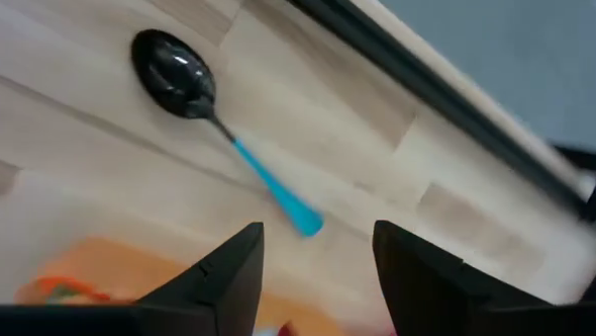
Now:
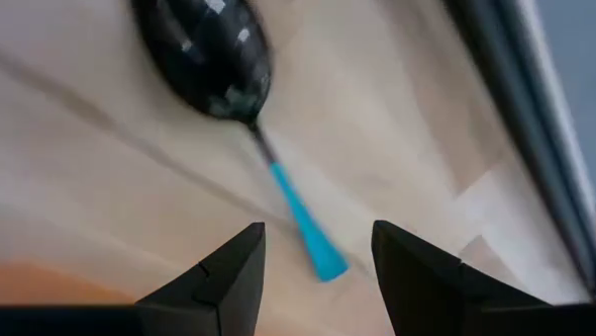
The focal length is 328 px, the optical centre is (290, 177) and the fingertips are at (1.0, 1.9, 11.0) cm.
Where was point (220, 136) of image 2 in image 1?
[195, 131]
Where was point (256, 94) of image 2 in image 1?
[207, 98]
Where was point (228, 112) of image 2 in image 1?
[198, 115]
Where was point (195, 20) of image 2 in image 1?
[169, 69]
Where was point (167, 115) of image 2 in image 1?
[161, 123]
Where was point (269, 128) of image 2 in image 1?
[224, 118]
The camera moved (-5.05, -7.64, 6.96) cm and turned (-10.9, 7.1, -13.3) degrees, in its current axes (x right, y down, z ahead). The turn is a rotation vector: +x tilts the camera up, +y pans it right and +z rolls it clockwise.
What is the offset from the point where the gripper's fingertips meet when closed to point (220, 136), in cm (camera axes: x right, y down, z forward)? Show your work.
In image 1: (195, 131)
Lens distortion: small
Corrected for the turn = (195, 131) rotated by (10.9, -7.1, 13.3) degrees = (165, 33)
Disparity in y = 33 - 136 = -103 px
Pixels from centre = 33 - 177 = -144 px
Depth = (focal length · move down - pixels from centre · move ahead) / disparity = (328 · (-7.64) - (-144) · 6.96) / (-103) = (-2505.92 - (-1002.24)) / (-103) = -1503.68 / (-103) = 14.6 cm
Right of the camera = (x - centre x) · depth / focal length = (220 - 290) · 14.6 / 328 = -3.1 cm
Down from the camera = (y - centre y) · depth / focal length = (136 - 177) · 14.6 / 328 = -1.8 cm
From the fingertips = (right, down, depth) - fingertips = (-3.1, -1.8, 14.6) - (1.0, 1.9, 11.0) = (-4.1, -3.7, 3.6) cm
Between the fingers? no
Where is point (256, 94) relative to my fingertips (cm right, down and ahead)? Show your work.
In image 1: (207, 98)
Lens distortion: small
Corrected for the turn = (207, 98) rotated by (10.9, -7.1, 13.3) degrees = (185, -1)
Disparity in y = -1 - 94 = -95 px
Pixels from centre = -1 - 177 = -178 px
Depth = (focal length · move down - pixels from centre · move ahead) / disparity = (328 · (-7.64) - (-178) · 6.96) / (-95) = (-2505.92 - (-1238.88)) / (-95) = -1267.04 / (-95) = 13.3 cm
Right of the camera = (x - centre x) · depth / focal length = (256 - 290) · 13.3 / 328 = -1.4 cm
Down from the camera = (y - centre y) · depth / focal length = (94 - 177) · 13.3 / 328 = -3.4 cm
From the fingertips = (right, down, depth) - fingertips = (-1.4, -3.4, 13.3) - (1.0, 1.9, 11.0) = (-2.4, -5.3, 2.3) cm
Between the fingers? no
